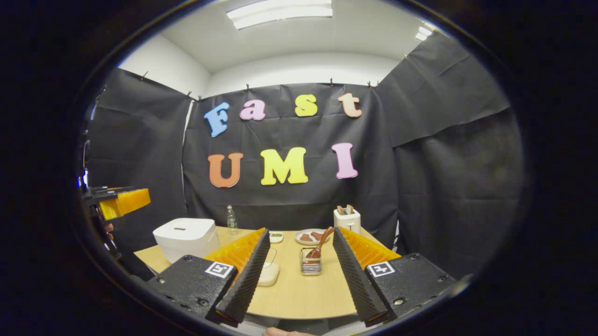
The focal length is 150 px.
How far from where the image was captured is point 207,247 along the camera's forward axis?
16.76 inches

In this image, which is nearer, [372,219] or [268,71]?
[372,219]

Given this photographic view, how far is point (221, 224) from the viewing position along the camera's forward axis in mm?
1006

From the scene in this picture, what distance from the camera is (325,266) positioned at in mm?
468

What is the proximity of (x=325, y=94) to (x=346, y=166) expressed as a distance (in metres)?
0.823

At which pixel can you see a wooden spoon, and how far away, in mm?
(321, 243), 478 mm

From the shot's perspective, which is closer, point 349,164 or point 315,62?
point 349,164

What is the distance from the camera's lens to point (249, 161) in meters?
1.126

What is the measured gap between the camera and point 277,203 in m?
1.071

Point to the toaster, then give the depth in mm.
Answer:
(347, 219), 683 mm

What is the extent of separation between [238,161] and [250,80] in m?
1.207

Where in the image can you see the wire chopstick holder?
[310,266]

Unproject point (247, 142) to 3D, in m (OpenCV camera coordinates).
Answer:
(-0.426, -0.257, 1.153)

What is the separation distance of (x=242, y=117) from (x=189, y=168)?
2.227 feet

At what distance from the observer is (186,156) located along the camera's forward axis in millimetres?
1012

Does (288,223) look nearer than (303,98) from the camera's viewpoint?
Yes

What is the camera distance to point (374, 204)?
1.029 meters

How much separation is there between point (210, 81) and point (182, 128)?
1.083m

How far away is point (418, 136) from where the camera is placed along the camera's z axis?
738mm

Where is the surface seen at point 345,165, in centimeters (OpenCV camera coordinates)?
(33.5, -3.7, 107.5)
